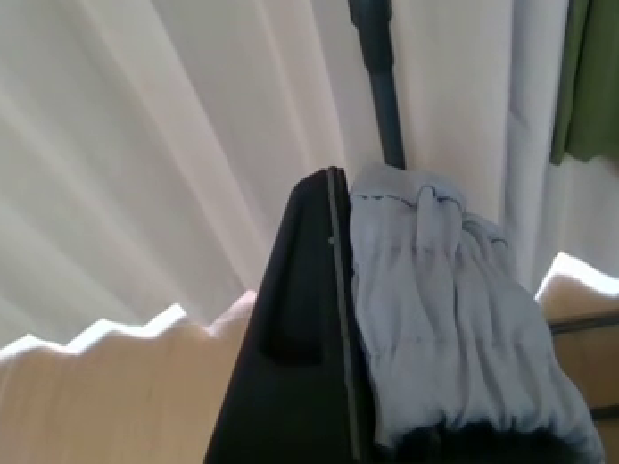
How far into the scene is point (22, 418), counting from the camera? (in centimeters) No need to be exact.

135

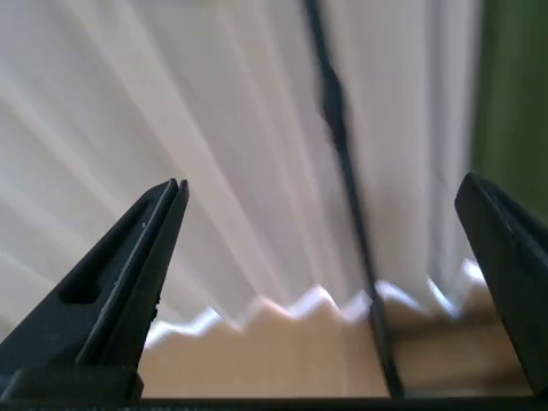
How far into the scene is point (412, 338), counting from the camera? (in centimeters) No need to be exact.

109

